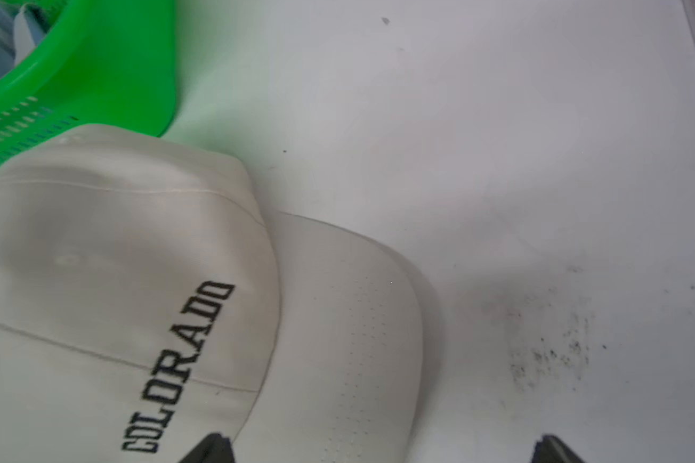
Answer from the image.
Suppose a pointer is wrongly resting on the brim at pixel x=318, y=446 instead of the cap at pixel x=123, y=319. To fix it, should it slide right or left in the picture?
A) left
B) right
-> A
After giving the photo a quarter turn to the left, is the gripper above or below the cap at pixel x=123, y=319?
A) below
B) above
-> B
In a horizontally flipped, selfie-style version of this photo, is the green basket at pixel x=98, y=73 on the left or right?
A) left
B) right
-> B
